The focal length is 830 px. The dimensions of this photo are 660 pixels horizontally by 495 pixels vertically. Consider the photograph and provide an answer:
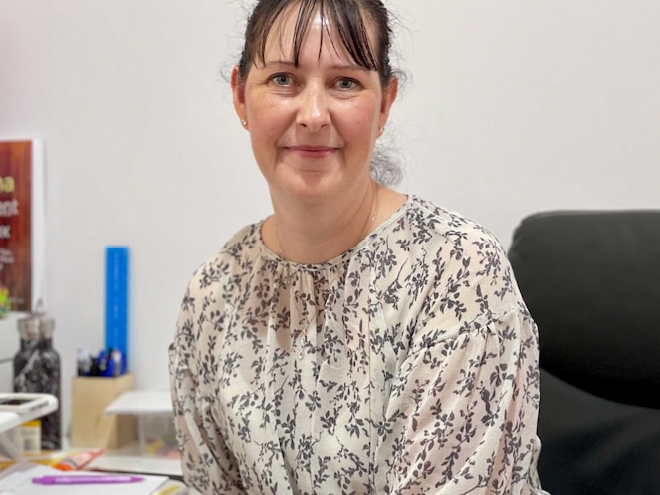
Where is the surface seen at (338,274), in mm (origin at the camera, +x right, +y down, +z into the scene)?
(12, 39, 1173)

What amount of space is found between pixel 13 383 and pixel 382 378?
3.31 ft

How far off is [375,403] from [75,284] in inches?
38.8

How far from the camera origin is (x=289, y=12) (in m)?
1.10

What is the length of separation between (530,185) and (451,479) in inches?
28.4

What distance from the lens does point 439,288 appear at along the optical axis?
1.08m

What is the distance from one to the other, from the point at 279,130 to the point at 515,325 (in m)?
0.40

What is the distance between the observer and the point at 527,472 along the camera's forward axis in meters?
1.11

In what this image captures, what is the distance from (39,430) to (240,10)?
0.96m

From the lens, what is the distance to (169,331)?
1.79 m

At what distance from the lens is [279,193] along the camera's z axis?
3.74ft

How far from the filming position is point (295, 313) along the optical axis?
120 cm

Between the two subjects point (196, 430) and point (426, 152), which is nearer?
point (196, 430)

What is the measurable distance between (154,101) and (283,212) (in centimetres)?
71

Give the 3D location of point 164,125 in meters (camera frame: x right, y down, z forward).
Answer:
(-0.35, -0.26, 1.76)

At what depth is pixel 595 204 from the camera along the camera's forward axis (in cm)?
154

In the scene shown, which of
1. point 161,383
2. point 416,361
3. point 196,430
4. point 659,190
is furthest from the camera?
point 161,383

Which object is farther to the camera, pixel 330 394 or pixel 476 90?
pixel 476 90

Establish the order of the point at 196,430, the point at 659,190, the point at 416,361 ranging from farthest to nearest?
the point at 659,190 → the point at 196,430 → the point at 416,361

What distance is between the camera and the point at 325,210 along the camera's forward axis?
1127mm

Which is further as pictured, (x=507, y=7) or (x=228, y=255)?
(x=507, y=7)

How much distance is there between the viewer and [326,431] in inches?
44.7

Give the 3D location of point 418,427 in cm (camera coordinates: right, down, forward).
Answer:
(11, 22, 103)
